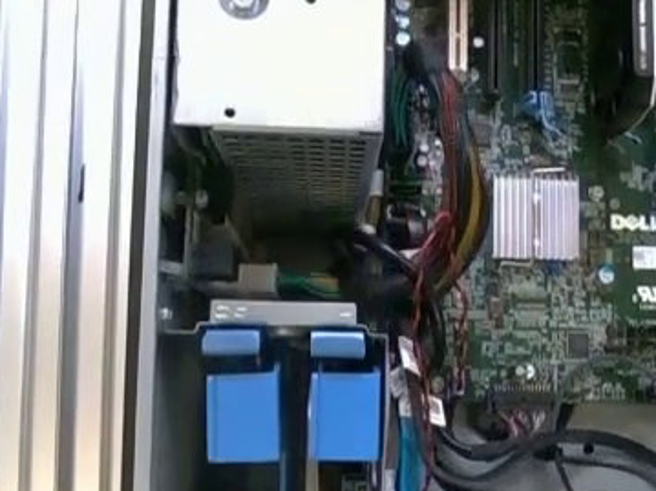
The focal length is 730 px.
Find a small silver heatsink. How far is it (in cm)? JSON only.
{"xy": [536, 203], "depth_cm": 36.3}
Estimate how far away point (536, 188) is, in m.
0.363
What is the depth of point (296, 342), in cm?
22.5
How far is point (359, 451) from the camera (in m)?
0.217
